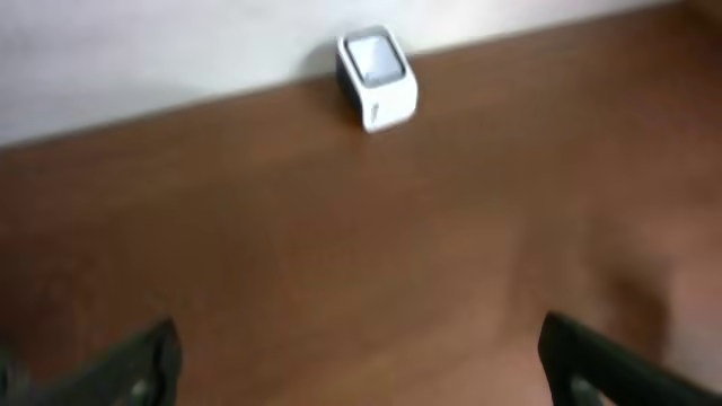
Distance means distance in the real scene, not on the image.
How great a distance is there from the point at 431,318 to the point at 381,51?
36.8 centimetres

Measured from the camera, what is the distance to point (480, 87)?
0.621m

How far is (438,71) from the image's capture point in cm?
63.3

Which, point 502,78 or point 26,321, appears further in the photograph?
point 502,78

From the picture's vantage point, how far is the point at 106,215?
0.447 meters

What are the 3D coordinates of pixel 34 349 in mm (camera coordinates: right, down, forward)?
(-331, 147, 367)

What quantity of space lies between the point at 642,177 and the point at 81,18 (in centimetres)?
77.2

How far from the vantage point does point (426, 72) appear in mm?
629

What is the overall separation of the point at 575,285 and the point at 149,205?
54.1 centimetres

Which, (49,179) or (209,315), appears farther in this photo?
(49,179)

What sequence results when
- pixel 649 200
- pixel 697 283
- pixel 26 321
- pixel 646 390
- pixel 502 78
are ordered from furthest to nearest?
pixel 502 78
pixel 649 200
pixel 697 283
pixel 26 321
pixel 646 390

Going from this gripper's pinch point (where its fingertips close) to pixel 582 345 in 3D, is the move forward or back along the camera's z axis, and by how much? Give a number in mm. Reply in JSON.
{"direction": "back", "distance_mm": 18}

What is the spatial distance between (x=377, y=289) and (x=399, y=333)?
5.5 cm

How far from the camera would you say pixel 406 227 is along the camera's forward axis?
1.552ft

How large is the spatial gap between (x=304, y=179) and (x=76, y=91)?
1.037 ft

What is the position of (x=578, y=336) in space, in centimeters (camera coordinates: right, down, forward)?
(4.8, 2.9, 8.0)

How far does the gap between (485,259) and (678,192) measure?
0.339 metres

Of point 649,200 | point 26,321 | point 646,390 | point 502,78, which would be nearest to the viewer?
point 646,390

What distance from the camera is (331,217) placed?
1.549 feet

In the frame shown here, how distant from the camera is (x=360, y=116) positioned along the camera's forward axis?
0.547 m

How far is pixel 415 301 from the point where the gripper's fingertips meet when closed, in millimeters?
344

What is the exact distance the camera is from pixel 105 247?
42.7 cm

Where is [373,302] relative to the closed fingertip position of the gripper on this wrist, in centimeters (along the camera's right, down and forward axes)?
(1.4, 7.9, 32.4)

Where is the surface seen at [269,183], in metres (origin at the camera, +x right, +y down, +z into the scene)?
(-0.124, -0.028, 0.490)

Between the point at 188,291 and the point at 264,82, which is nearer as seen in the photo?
the point at 188,291

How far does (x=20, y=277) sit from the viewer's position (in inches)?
15.81

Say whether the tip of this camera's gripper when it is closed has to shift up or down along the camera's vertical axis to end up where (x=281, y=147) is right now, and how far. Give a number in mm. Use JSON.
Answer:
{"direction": "up", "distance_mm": 115}
